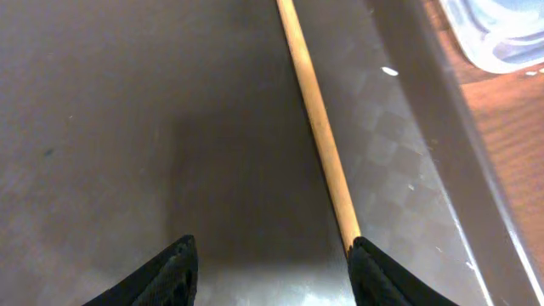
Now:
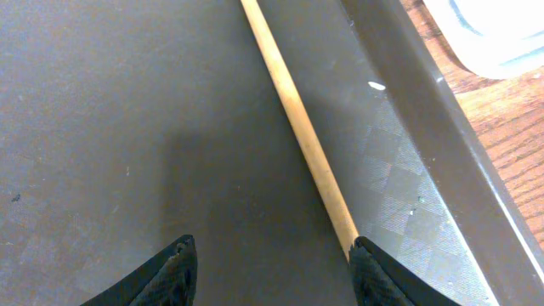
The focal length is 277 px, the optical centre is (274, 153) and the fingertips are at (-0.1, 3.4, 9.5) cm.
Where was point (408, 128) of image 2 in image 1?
[415, 112]
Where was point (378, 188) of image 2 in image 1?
[384, 163]
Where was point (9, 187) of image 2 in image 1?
[42, 142]
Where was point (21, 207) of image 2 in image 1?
[52, 161]
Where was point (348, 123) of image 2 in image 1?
[359, 104]
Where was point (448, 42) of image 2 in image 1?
[456, 35]
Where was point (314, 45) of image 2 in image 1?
[335, 28]
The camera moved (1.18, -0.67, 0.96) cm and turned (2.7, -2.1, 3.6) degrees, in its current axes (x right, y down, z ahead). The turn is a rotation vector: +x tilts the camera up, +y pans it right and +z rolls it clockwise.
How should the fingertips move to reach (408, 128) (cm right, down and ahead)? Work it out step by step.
Same point in image 1: (415, 112)
Lens distortion: small
Without the rotation = (415, 112) rotated by (-2.7, 2.1, -3.6) degrees = (425, 115)
Shift in x = 425 - 408 = 17 px
Pixels from centre = 425 - 274 = 151 px
Depth = (focal length * move right - pixels from centre * move ahead) / shift = (277 * 1.18 - 151 * 0.96) / 17 = (326.86 - 144.96) / 17 = 181.9 / 17 = 10.7 cm
Right of the camera = (x - centre x) * depth / focal length = (408 - 274) * 10.7 / 277 = 5.2 cm
Down from the camera = (y - centre y) * depth / focal length = (128 - 153) * 10.7 / 277 = -1.0 cm
Offset = (right, down, depth) - fingertips = (5.2, -1.0, 10.7) - (-0.1, 3.4, 9.5) = (5.3, -4.4, 1.2) cm
Between the fingers? no
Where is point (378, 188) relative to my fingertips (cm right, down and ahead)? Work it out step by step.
Same point in image 1: (384, 163)
Lens distortion: small
Without the rotation = (384, 163) rotated by (-2.7, 2.1, -3.6) degrees = (397, 169)
Shift in x = 397 - 378 = 19 px
Pixels from centre = 397 - 274 = 123 px
Depth = (focal length * move right - pixels from centre * move ahead) / shift = (277 * 1.18 - 123 * 0.96) / 19 = (326.86 - 118.08) / 19 = 208.78 / 19 = 11.0 cm
Right of the camera = (x - centre x) * depth / focal length = (378 - 274) * 11.0 / 277 = 4.1 cm
Down from the camera = (y - centre y) * depth / focal length = (188 - 153) * 11.0 / 277 = 1.4 cm
Offset = (right, down, depth) - fingertips = (4.1, 1.4, 11.0) - (-0.1, 3.4, 9.5) = (4.2, -2.0, 1.5) cm
Between the fingers? no
